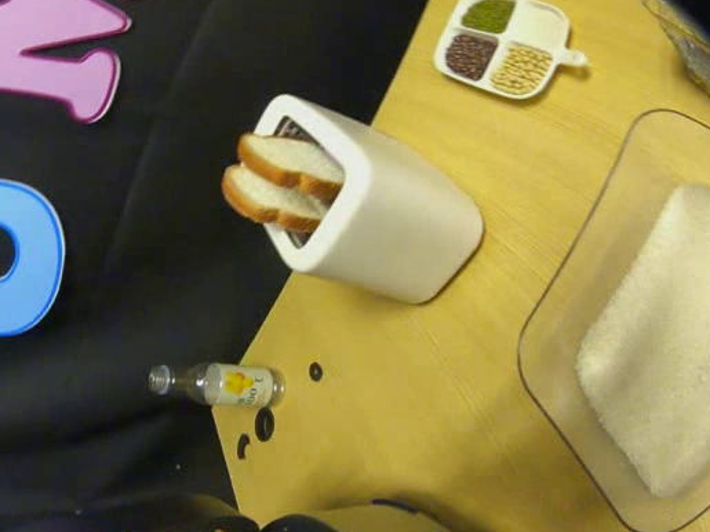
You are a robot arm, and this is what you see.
How much distance lies between point (x=36, y=65) and point (x=470, y=255), point to point?
A) 55 cm
B) 27 cm
A
Tell me if point (x=22, y=427) is beyond 30 cm from the camera.
A) No
B) Yes
B
I want to know how far point (x=211, y=79) is from the camera.
A) 52 cm
B) 12 cm
C) 109 cm
D) 25 cm
A
